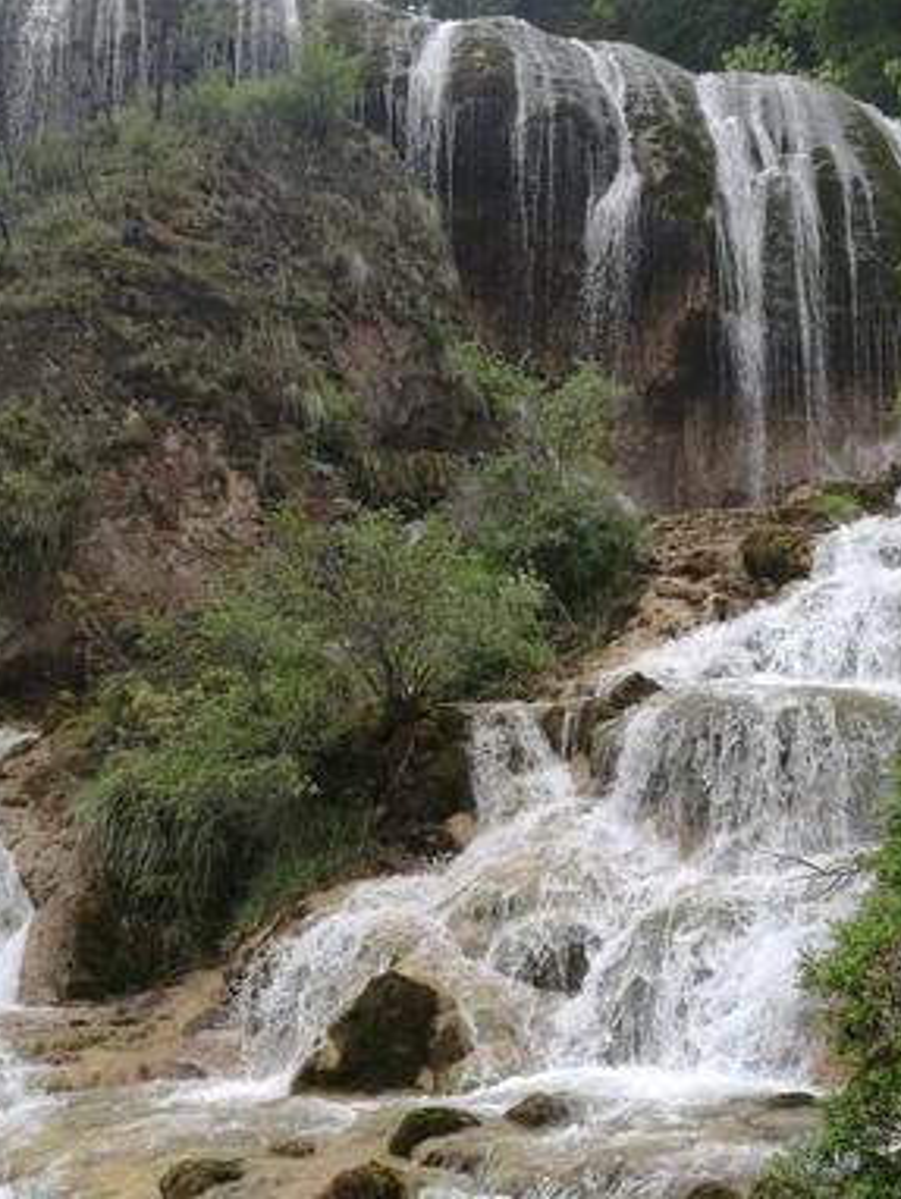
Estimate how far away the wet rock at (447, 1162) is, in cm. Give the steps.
Opposite edges: (418, 1158), (483, 1163)
True span ≈ 30.7 cm
Span in pixels = √((483 - 418)² + (1163 - 1158)²) = 65 px
Focal length ≈ 1590 px
Distance from the camera = focal length × true span / span in pixels = 1590 × 30.7 / 65 = 751.0 cm
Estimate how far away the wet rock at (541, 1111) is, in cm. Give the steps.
Opposite edges: (503, 1116), (571, 1105)
True span ≈ 35.1 cm
Span in pixels = √((571 - 503)² + (1116 - 1105)²) = 69 px
Distance from the camera = focal length × true span / span in pixels = 1590 × 35.1 / 69 = 808.8 cm
